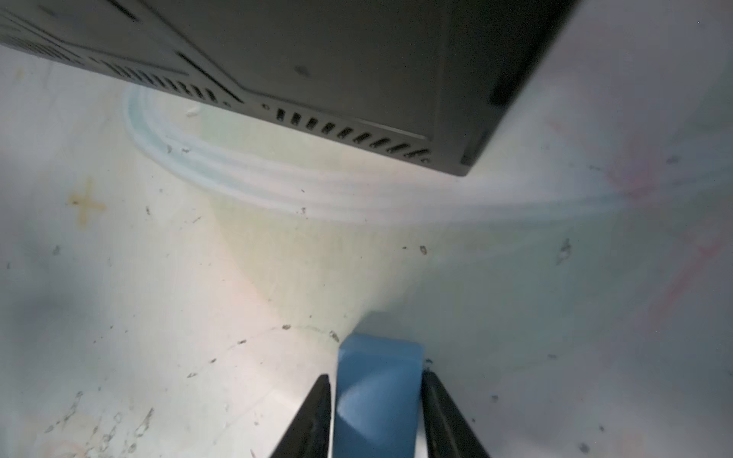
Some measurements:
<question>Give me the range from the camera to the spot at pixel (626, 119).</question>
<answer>85 millimetres</answer>
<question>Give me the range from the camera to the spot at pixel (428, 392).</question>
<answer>82 millimetres</answer>
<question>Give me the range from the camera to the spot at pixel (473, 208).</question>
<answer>95 millimetres</answer>
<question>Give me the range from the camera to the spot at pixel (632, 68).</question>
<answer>85 millimetres</answer>
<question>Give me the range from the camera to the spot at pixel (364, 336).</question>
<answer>100 millimetres</answer>
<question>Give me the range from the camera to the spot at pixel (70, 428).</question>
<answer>136 millimetres</answer>
